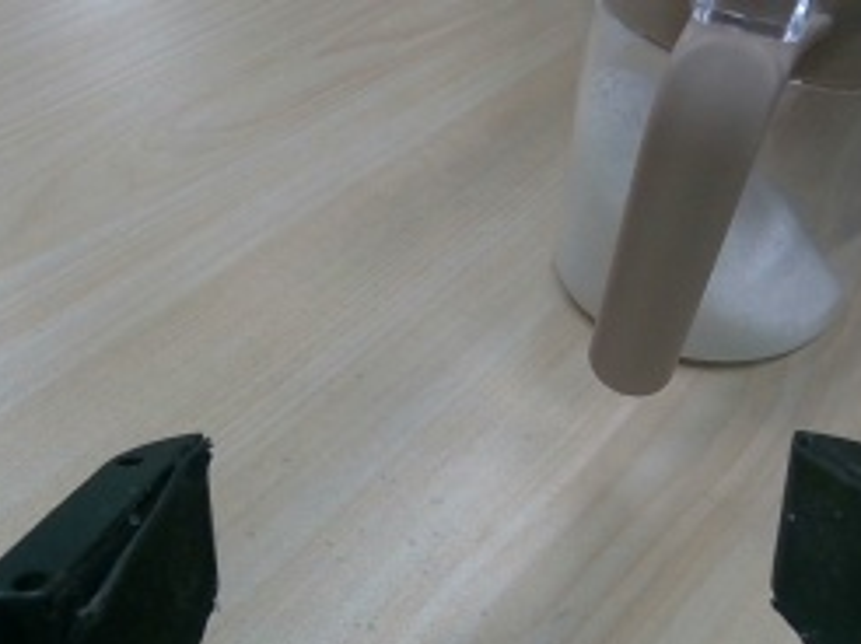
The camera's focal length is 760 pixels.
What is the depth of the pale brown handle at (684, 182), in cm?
12.6
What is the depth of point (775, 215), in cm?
15.7
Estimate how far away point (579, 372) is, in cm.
19.5
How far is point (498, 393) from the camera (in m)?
0.19
